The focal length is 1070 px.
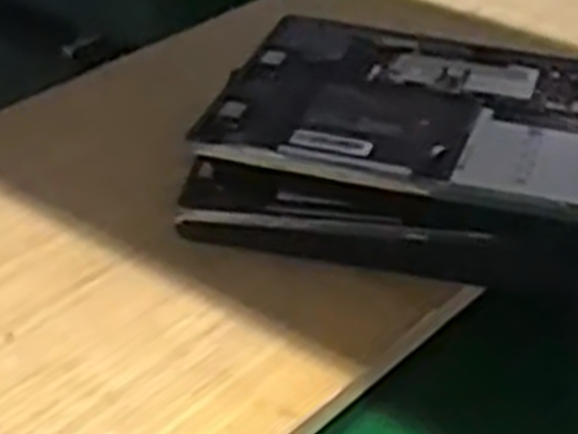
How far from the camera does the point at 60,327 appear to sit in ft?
1.75

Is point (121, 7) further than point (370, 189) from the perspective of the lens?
Yes

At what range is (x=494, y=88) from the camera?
0.62 meters

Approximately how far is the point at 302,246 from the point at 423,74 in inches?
5.52

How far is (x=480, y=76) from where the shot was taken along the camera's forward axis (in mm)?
632

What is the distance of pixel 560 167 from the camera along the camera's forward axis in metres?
0.55

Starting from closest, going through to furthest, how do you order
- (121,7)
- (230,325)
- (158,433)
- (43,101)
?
(158,433)
(230,325)
(43,101)
(121,7)

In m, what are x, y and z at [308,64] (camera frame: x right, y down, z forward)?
(0.012, -0.089, 0.641)

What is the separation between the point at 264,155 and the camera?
55.0 cm

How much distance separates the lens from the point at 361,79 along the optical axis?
0.63 m

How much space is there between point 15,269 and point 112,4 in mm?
670

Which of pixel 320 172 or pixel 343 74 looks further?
pixel 343 74

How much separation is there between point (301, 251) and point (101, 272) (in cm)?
10.6

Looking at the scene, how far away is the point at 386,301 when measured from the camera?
54.8cm

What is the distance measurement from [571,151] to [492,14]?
1.038 ft

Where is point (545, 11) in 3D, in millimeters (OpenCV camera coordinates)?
(203, -161, 862)

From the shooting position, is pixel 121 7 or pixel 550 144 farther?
pixel 121 7

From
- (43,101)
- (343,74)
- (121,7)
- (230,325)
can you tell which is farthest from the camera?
(121,7)

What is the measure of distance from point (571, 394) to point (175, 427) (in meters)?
0.23

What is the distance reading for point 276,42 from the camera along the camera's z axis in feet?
2.17

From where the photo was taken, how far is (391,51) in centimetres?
65.3

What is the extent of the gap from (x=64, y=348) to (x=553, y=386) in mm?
264

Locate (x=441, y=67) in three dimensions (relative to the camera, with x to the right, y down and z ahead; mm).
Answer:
(90, -88, 643)
